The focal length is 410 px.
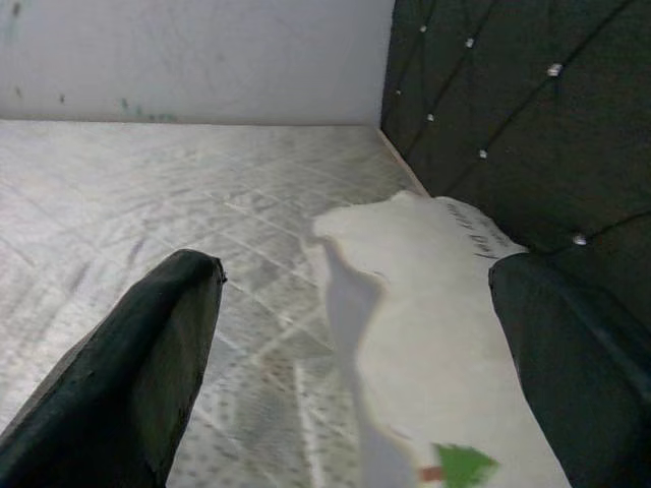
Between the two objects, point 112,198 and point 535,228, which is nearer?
point 535,228

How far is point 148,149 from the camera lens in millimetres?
1162

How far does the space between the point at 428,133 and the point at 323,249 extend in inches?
21.32

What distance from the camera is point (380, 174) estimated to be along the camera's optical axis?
1110 millimetres

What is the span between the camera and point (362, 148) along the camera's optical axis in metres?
1.252

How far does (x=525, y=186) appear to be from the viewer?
66.2 cm

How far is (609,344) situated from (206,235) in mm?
810

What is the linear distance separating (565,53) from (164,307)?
672 mm

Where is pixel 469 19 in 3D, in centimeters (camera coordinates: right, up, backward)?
(28.3, 43.9, -81.4)

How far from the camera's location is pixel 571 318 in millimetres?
74

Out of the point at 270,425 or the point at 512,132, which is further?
the point at 512,132

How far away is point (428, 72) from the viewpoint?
1007 millimetres

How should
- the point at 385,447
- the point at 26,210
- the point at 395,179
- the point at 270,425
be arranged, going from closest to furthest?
the point at 385,447 → the point at 270,425 → the point at 26,210 → the point at 395,179

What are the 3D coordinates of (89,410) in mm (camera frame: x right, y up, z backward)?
(-30, -21, -53)

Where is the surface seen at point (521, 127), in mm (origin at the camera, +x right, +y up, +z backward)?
(315, 185, -667)

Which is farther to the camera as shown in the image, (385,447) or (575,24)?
(575,24)

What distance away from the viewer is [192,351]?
83 mm

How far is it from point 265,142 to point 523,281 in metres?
1.225

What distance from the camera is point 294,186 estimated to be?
3.369 ft

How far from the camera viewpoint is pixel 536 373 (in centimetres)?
8.6

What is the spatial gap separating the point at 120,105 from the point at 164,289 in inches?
58.26

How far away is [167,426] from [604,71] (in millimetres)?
622

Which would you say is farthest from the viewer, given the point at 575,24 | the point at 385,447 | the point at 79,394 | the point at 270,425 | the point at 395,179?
the point at 395,179
